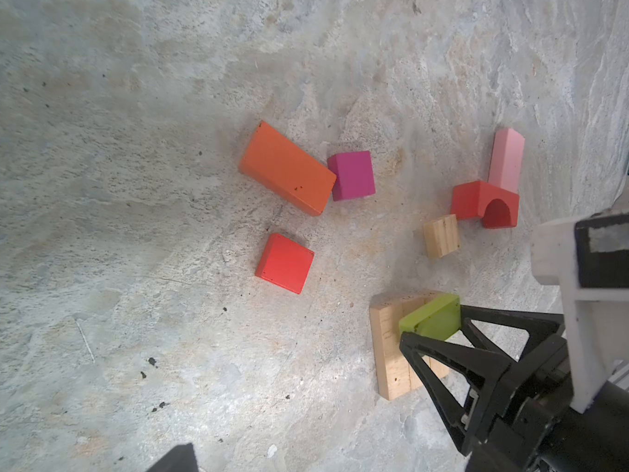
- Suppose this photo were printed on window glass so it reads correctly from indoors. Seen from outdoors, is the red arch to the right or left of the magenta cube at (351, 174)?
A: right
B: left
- B
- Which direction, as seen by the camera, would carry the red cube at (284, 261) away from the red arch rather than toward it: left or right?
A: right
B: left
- B
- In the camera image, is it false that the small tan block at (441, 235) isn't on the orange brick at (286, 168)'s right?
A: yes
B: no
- A
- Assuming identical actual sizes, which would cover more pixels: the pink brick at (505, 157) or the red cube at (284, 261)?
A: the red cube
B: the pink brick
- A
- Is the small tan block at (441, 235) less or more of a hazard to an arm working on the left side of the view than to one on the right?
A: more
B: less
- B
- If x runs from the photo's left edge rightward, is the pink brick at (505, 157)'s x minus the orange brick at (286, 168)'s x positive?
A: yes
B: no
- A
